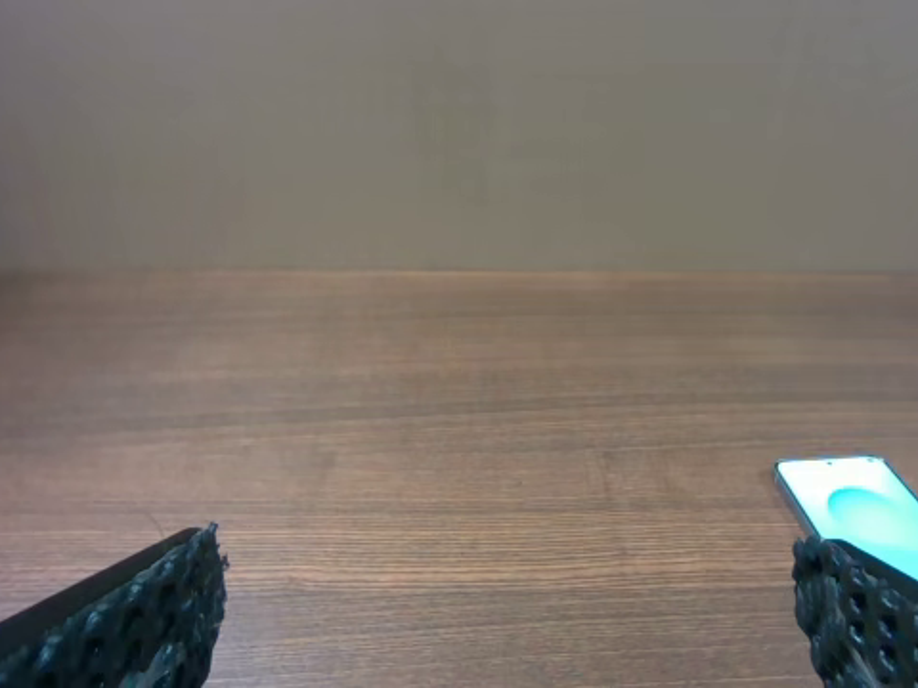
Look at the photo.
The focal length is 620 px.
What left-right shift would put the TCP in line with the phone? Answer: 184 mm right
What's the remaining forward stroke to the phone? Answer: around 196 mm
